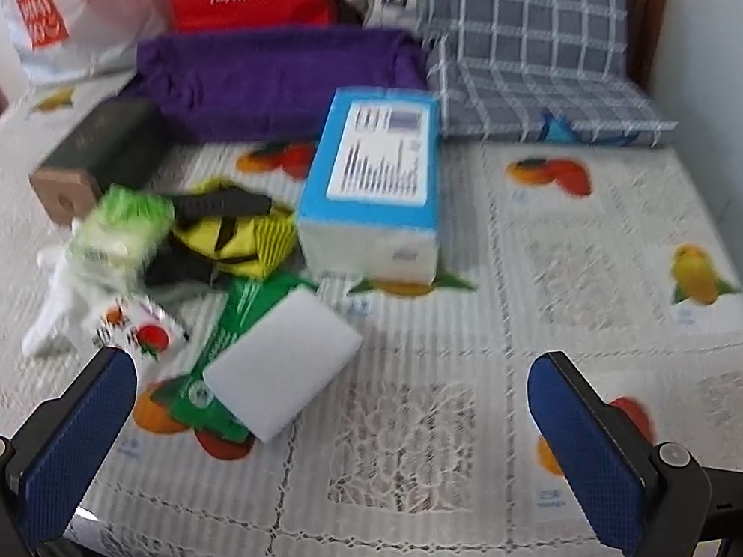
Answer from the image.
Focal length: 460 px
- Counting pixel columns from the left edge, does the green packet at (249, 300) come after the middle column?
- no
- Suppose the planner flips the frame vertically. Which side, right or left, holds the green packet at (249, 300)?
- left
